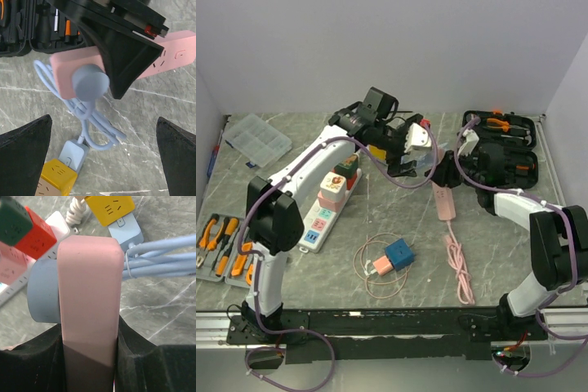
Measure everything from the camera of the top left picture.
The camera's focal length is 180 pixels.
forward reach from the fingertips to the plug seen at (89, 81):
3.7 centimeters
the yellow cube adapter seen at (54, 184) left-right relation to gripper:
left
